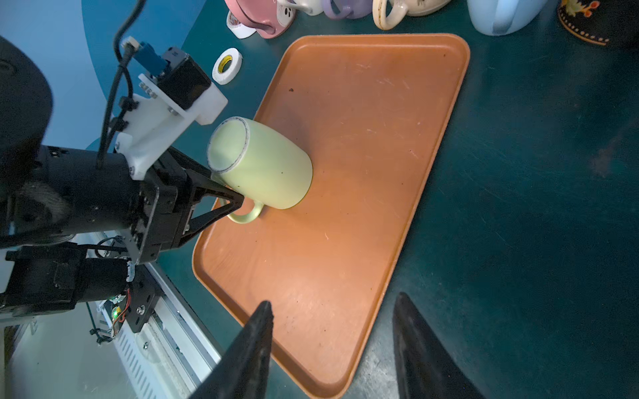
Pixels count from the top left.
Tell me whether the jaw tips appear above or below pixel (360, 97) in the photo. Below.
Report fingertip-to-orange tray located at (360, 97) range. 25.9 centimeters.
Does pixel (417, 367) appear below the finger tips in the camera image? Yes.
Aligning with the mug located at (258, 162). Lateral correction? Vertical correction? Left by 6.5 centimeters, up by 0.6 centimeters.
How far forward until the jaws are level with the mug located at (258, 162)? 15.1 centimeters.
